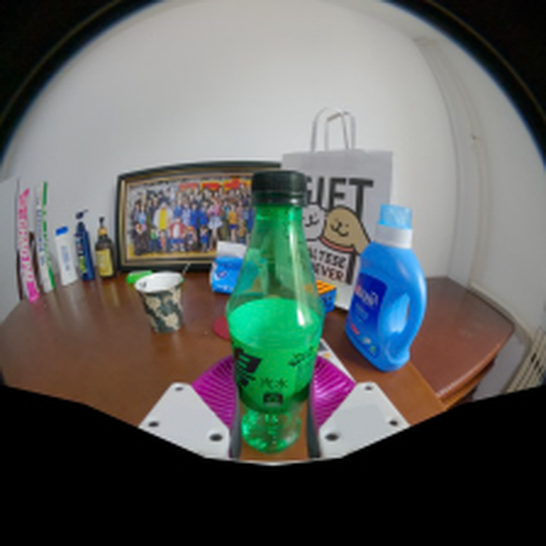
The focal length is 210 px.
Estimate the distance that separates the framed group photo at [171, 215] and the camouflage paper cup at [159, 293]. 40.2 cm
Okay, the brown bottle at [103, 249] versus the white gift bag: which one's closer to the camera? the white gift bag
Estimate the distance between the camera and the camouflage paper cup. 31.7 cm
